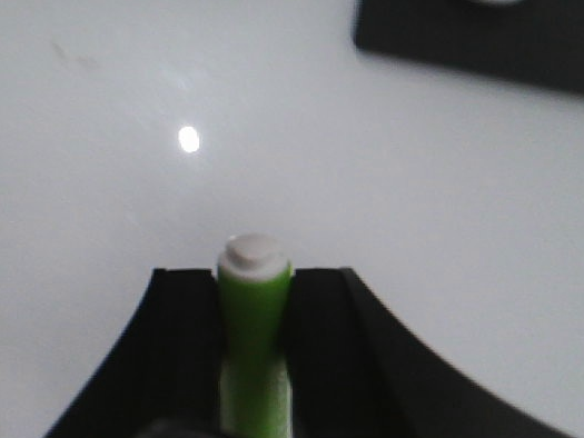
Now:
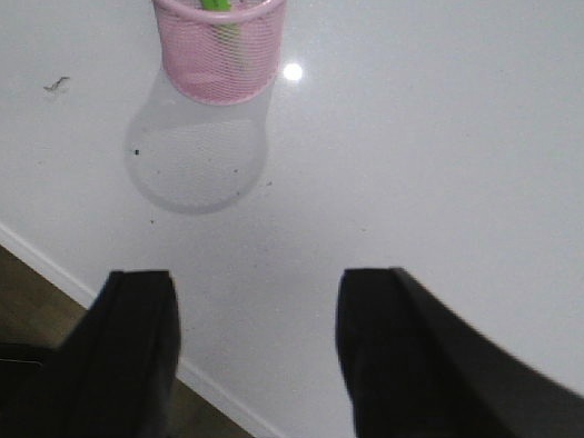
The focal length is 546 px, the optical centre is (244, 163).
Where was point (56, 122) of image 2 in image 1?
out of view
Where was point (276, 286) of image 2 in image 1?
out of view
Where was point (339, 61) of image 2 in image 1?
[56, 371]
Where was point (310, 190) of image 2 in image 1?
out of view
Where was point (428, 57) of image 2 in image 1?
hidden
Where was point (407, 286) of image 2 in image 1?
on the gripper
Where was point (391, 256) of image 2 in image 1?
out of view
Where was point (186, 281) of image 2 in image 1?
out of view
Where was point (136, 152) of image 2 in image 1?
out of view
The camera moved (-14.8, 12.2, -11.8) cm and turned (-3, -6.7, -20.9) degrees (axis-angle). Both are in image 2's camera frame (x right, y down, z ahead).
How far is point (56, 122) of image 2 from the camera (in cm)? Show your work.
Same point in image 1: out of view, so can't triangulate
Depth ~ 36.0 cm
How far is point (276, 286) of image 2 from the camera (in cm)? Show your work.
Same point in image 1: out of view, so can't triangulate
Depth ~ 32.3 cm
